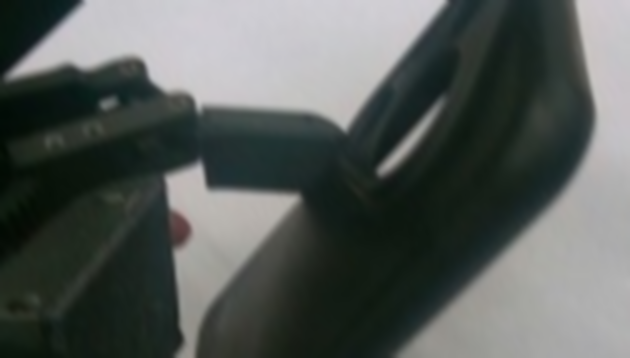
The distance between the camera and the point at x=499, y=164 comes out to 11.2 centimeters.
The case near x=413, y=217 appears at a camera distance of 12.7 centimeters.
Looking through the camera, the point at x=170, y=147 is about 19.7 centimeters away.
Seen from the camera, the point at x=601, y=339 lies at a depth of 22.5 centimeters.
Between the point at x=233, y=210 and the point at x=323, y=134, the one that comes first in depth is the point at x=323, y=134.
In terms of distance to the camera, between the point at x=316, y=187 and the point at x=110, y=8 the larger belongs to the point at x=110, y=8.
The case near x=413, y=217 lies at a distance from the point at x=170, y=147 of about 9.1 centimeters.
